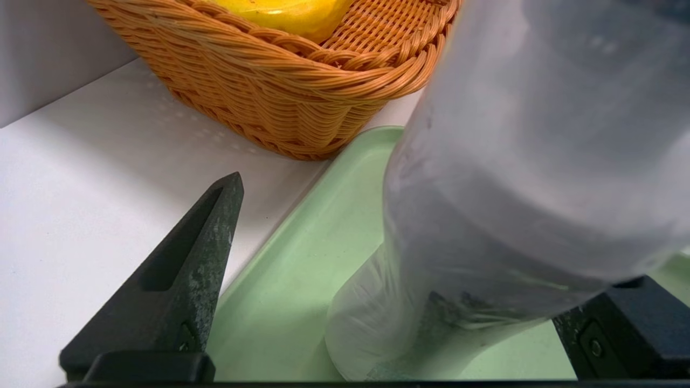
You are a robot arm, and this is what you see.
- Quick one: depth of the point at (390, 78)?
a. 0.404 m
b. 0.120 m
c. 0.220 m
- b. 0.120 m
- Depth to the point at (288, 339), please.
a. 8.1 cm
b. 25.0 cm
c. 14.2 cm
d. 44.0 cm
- c. 14.2 cm
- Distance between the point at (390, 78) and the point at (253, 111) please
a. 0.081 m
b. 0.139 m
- a. 0.081 m
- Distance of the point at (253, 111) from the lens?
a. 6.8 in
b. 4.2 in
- a. 6.8 in
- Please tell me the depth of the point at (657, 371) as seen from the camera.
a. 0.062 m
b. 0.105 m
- a. 0.062 m
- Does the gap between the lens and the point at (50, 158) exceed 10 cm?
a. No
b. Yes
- b. Yes
